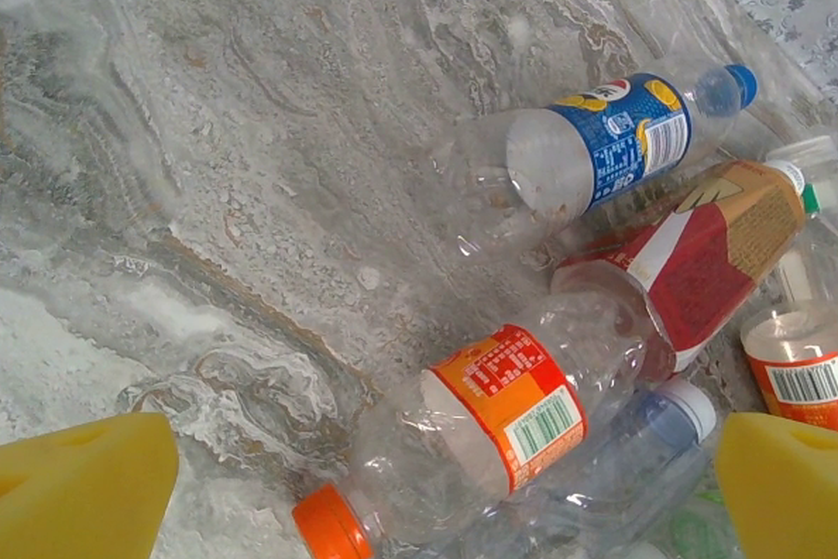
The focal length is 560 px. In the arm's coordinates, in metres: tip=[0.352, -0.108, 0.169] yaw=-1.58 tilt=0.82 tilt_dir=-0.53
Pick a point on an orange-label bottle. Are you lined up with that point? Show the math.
Orange-label bottle: pixel (504, 377)
Where the gripper would land if it went straight down: (268, 403)
Offset right in the picture ≈ 0.079 m
Offset up in the picture ≈ 0.011 m
Picture right, in the arm's axes = (cos(yaw), sin(yaw)) = (cos(-1.58), sin(-1.58)) = (-0.009, -1.000)
Picture up, in the arm's axes = (-sin(yaw), cos(yaw)) = (1.000, -0.009)
Move = offset right × picture right + offset up × picture up = 0.079 × (-0.009, -1.000) + 0.011 × (1.000, -0.009) = (0.010, -0.079) m
New position = tip + move = (0.352, -0.108) + (0.010, -0.079) = (0.362, -0.187) m
Distance to move = √(0.010² + (-0.079)²) = 0.080 m
Lined up (within 0.02 m)? 0.080 ≥ 0.02, so no
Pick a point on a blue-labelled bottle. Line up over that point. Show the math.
Blue-labelled bottle: pixel (522, 171)
Where the gripper would land if it went straight down: (268, 403)
Offset right in the picture ≈ 0.083 m
Offset up in the picture ≈ 0.093 m
Picture right, in the arm's axes = (cos(yaw), sin(yaw)) = (cos(-1.58), sin(-1.58)) = (-0.009, -1.000)
Picture up, in the arm's axes = (-sin(yaw), cos(yaw)) = (1.000, -0.009)
Move = offset right × picture right + offset up × picture up = 0.083 × (-0.009, -1.000) + 0.093 × (1.000, -0.009) = (0.092, -0.084) m
New position = tip + move = (0.352, -0.108) + (0.092, -0.084) = (0.444, -0.192) m
Distance to move = √(0.092² + (-0.084)²) = 0.125 m
Lined up before moving (within 0.02 m)? 0.125 ≥ 0.02, so no
